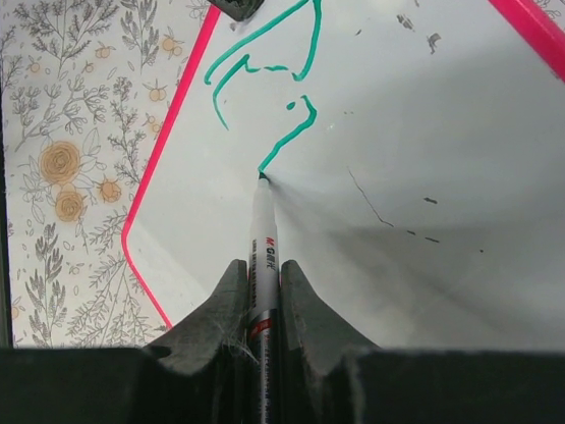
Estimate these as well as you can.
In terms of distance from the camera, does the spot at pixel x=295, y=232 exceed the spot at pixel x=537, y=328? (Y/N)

Y

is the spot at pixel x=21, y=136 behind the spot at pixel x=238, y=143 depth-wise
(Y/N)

Y

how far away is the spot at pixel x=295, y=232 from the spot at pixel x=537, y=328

0.094 meters

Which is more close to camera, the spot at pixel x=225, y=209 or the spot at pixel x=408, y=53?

the spot at pixel x=408, y=53

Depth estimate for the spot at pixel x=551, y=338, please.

0.131 meters

